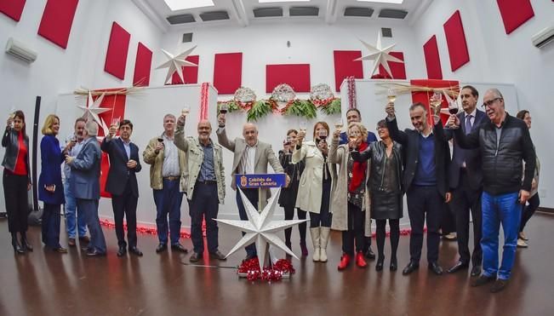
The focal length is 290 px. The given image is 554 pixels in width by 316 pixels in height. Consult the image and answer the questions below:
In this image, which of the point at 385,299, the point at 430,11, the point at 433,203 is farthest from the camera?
the point at 430,11

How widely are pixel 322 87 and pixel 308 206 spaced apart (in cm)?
417

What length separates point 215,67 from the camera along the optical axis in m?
8.54

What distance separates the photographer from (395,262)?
269 centimetres

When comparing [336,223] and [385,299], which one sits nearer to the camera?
[385,299]

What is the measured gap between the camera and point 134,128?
4793 millimetres

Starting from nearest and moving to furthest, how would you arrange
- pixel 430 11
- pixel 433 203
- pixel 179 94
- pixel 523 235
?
1. pixel 433 203
2. pixel 523 235
3. pixel 179 94
4. pixel 430 11

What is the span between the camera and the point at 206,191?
3047 mm

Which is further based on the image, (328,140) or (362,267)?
(328,140)

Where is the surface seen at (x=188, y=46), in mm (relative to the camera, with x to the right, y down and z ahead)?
(-2760, -3476, 9008)

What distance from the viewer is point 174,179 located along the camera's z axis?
3586mm

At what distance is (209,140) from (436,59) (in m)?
7.32

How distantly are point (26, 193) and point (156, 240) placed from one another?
152 cm

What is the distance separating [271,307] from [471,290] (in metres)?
1.53

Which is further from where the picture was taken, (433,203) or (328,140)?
(328,140)

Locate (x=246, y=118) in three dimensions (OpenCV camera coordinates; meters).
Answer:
(-0.68, -0.87, 6.39)

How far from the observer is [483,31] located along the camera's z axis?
6.19m

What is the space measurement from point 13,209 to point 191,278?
7.31 feet

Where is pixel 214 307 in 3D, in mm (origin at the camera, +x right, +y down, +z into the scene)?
(-420, 1006, 1951)

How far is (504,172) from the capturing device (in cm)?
213

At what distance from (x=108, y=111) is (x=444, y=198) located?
5.17 metres

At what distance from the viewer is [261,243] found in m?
2.50

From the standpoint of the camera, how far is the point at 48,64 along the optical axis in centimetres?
566
